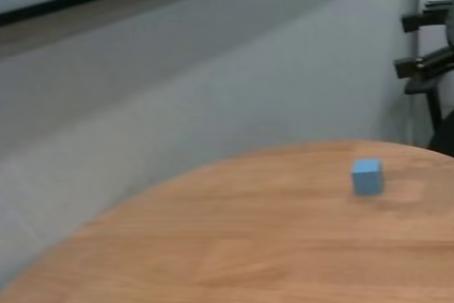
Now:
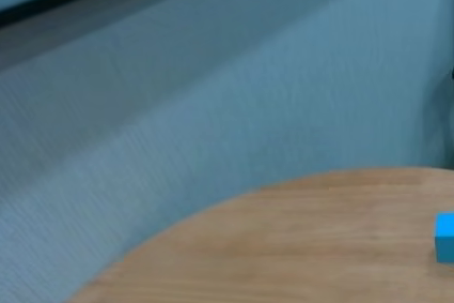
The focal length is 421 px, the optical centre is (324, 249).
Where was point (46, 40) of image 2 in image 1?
[66, 29]
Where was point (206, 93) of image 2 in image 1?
[188, 83]
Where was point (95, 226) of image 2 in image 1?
[94, 178]
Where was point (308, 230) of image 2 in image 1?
[263, 182]
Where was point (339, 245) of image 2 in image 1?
[286, 189]
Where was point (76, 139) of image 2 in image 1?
[83, 107]
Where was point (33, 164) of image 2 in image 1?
[50, 122]
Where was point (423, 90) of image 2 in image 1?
[379, 102]
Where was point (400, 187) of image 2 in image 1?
[336, 153]
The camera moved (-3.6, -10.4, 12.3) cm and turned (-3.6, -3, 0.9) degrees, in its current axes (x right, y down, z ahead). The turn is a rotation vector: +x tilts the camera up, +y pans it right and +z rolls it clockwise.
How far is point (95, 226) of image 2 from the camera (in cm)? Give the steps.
In image 1: (94, 178)
Lens distortion: small
With the camera's turn undone = (94, 178) rotated by (3.6, 3, -0.9) degrees = (118, 156)
Parallax in y = 156 - 226 = -70 px
Pixels from centre = 156 - 249 = -93 px
Depth = (focal length · move down - pixels from centre · move ahead) / parallax = (421 · (-10.4) - (-93) · 12.3) / (-70) = (-4378.4 - (-1143.9)) / (-70) = -3234.5 / (-70) = 46.2 cm
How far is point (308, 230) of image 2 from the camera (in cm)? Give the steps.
In image 1: (263, 182)
Lens distortion: small
With the camera's turn undone = (263, 182) rotated by (3.6, 3, -0.9) degrees = (284, 156)
Parallax in y = 156 - 230 = -74 px
Pixels from centre = 156 - 249 = -93 px
Depth = (focal length · move down - pixels from centre · move ahead) / parallax = (421 · (-10.4) - (-93) · 12.3) / (-74) = (-4378.4 - (-1143.9)) / (-74) = -3234.5 / (-74) = 43.7 cm
